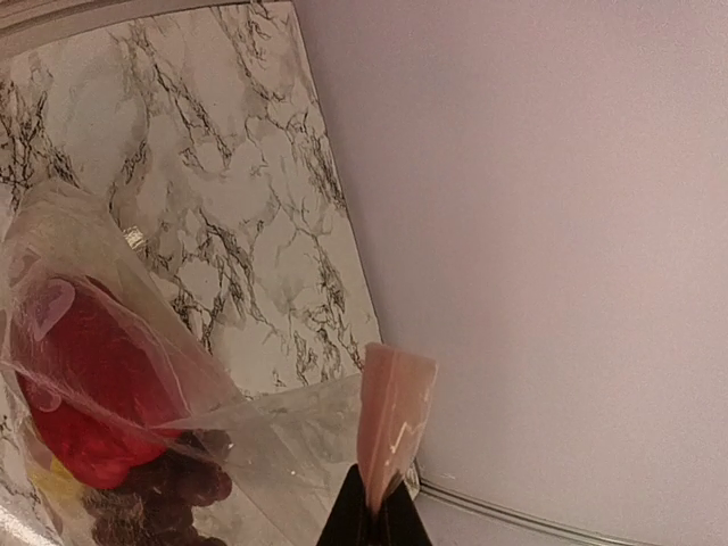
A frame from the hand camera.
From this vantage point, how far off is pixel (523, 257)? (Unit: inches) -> 17.9 in.
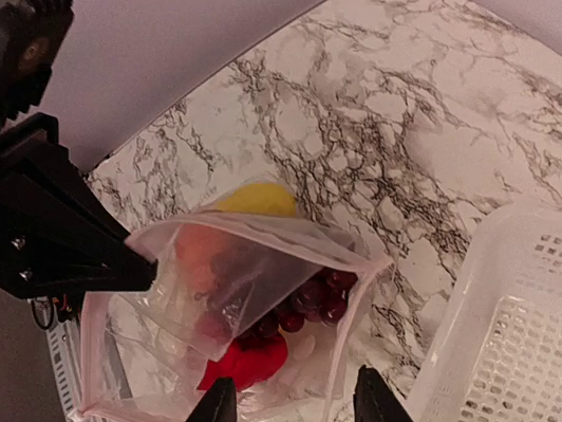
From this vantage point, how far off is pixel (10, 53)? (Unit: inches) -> 3.5 in.
